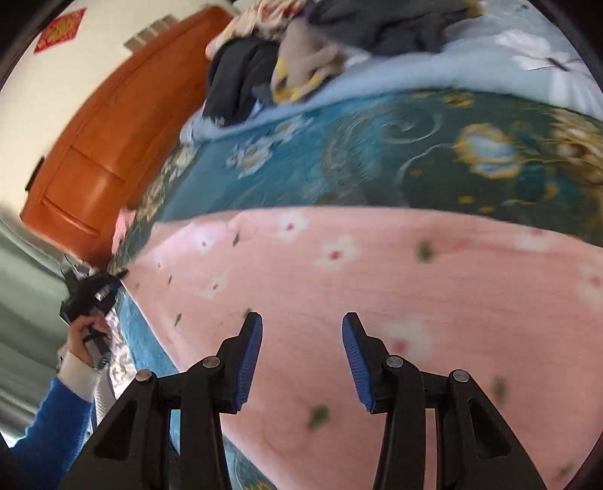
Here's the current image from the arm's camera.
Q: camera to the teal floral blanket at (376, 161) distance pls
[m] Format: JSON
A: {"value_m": 0.221}
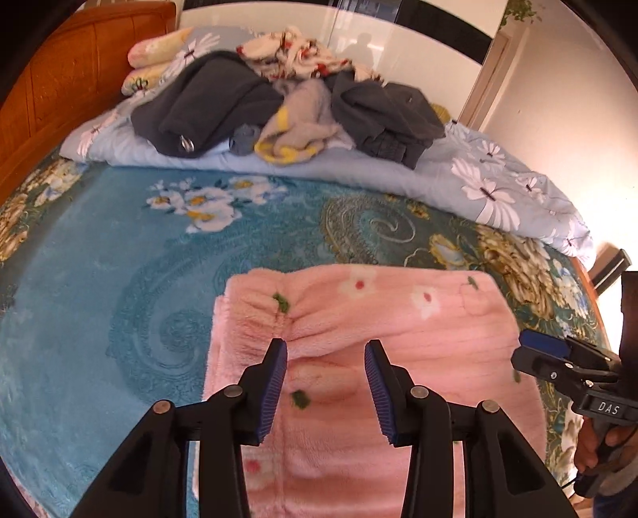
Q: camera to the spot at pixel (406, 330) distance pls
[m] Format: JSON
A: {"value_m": 0.168}
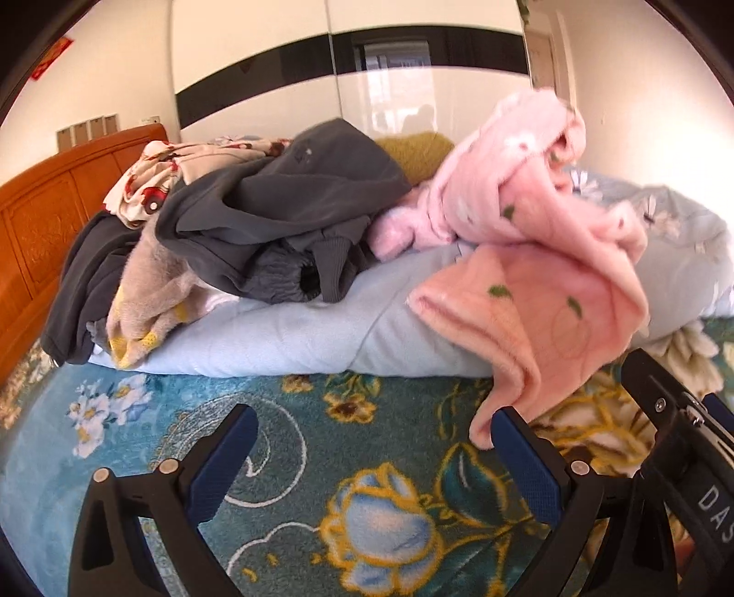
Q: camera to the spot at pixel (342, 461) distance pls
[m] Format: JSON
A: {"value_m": 0.172}
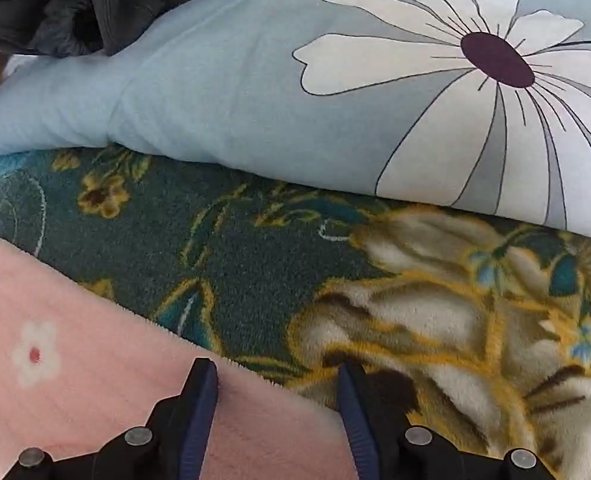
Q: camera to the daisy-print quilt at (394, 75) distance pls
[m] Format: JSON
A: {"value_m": 0.132}
